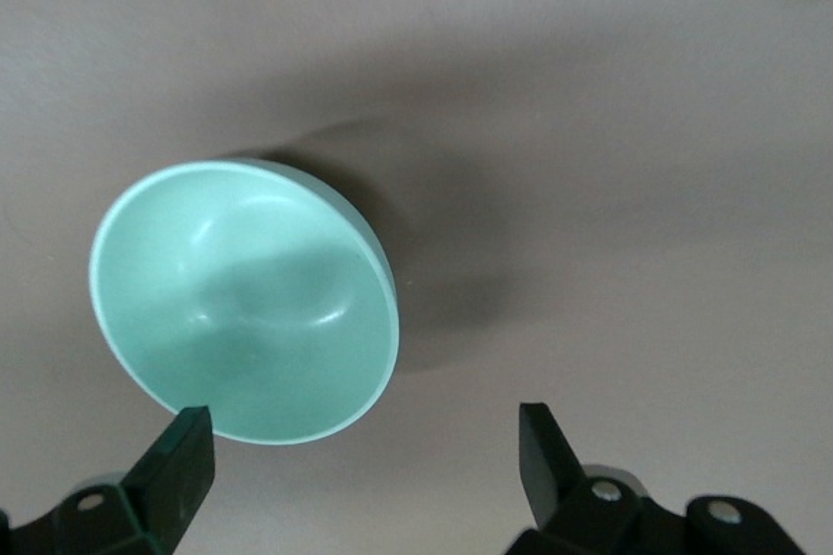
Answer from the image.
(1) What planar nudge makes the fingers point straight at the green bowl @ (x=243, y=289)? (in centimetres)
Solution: left: 6.8 cm, up: 1.0 cm
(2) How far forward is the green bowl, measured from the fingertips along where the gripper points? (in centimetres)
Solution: 11.6 cm
